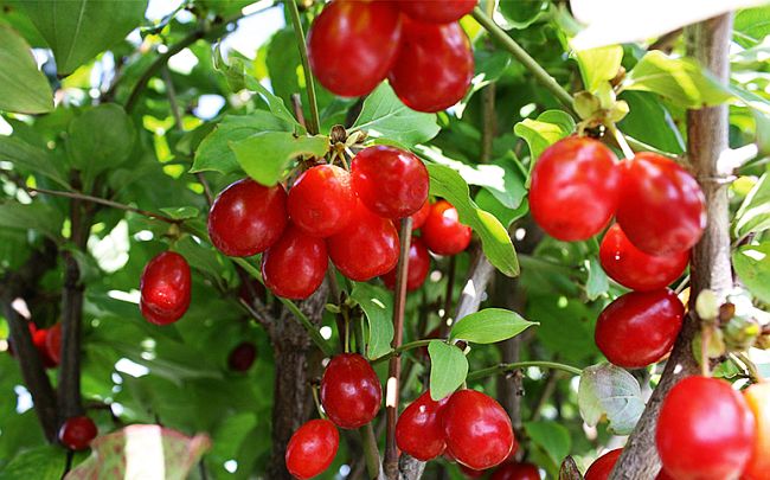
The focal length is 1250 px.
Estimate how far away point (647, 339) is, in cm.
23.1
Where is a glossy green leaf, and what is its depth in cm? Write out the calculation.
Position in the image: (475, 218)
Edges: (432, 165), (518, 274)
Size in the image = √((518 - 432)² + (274 - 165)²) = 139 px
Actual size ≈ 2.9 cm
Distance = focal length × actual size / size in the image = 1250 × 2.9 / 139 = 26.1 cm
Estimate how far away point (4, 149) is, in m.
0.338
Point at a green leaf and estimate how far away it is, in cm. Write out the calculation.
Position in the image: (677, 81)
Edges: (631, 69), (732, 96)
Size in the image = √((732 - 631)² + (96 - 69)²) = 105 px
Actual size ≈ 1.8 cm
Distance = focal length × actual size / size in the image = 1250 × 1.8 / 105 = 21.4 cm
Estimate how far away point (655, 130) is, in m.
0.334
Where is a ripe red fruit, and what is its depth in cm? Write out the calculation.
Position in the image: (575, 189)
Edges: (560, 240), (588, 139)
Size in the image = √((588 - 560)² + (240 - 139)²) = 105 px
Actual size ≈ 1.7 cm
Distance = focal length × actual size / size in the image = 1250 × 1.7 / 105 = 20.2 cm
